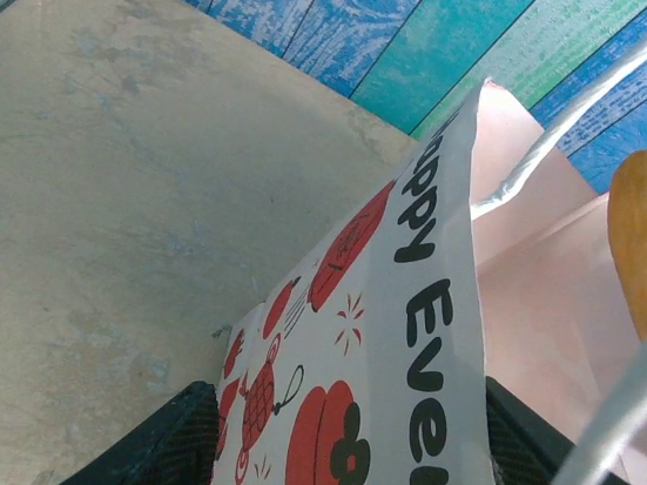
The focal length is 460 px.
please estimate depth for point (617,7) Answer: Depth: 17.7 inches.
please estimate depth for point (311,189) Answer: Depth: 18.0 inches.
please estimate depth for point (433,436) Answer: Depth: 3.5 inches.
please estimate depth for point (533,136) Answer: Depth: 6.4 inches.
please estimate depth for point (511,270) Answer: Depth: 8.9 inches.
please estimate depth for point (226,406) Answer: Depth: 10.2 inches.
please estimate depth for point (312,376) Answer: Looks like 6.0 inches.
